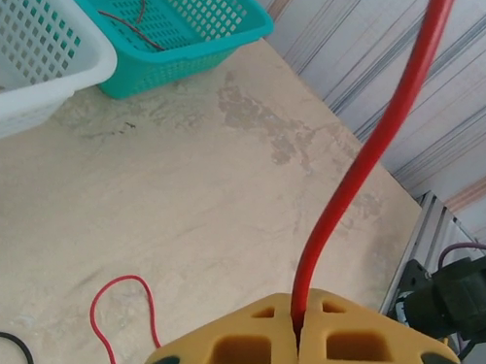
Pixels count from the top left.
Find the offset of the white basket at (x=49, y=52) from the fingertip point, expressed in the gripper frame.
23 centimetres left, then 2 centimetres up, then 29 centimetres forward.
